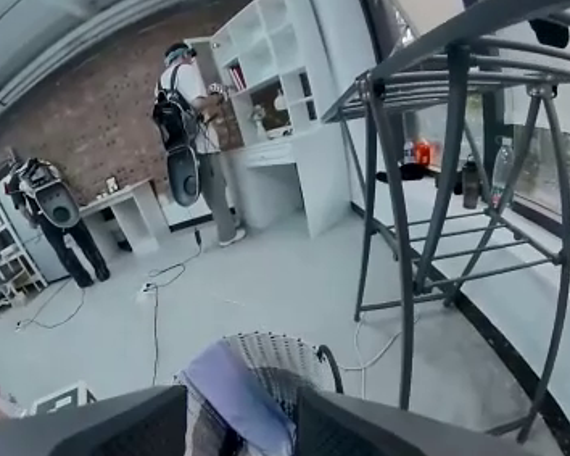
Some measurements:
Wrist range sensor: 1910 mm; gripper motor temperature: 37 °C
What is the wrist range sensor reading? The wrist range sensor reads 1910 mm.
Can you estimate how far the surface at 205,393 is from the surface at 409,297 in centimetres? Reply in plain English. Roughly 51.6 cm.
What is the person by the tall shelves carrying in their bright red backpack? The backpack is black, not red; its contents aren't visible.
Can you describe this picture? A gripper is over a basket with cloth in it, next to a dark metal rack, while two people wearing backpacks stand by white furniture along a brick wall in a room with a pale floor.
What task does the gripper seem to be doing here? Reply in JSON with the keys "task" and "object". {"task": "handling laundry at a basket", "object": "cloth"}
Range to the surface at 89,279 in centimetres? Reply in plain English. About 197.6 cm.
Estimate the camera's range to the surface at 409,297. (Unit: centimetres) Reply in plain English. It's about 43.4 cm away.
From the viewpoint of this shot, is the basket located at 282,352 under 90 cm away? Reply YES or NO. YES
